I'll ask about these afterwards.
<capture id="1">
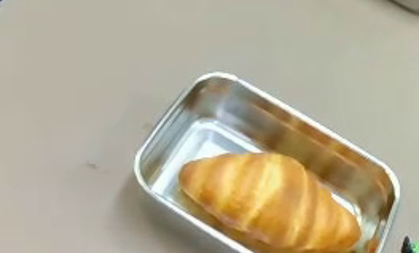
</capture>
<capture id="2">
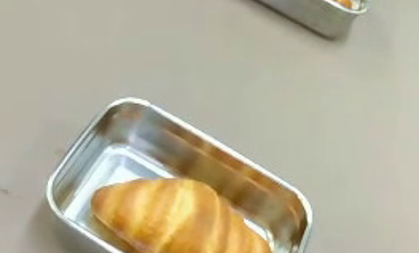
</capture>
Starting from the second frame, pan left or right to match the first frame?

left

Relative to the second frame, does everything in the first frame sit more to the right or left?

right

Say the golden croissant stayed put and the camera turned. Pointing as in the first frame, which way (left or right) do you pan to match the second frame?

right

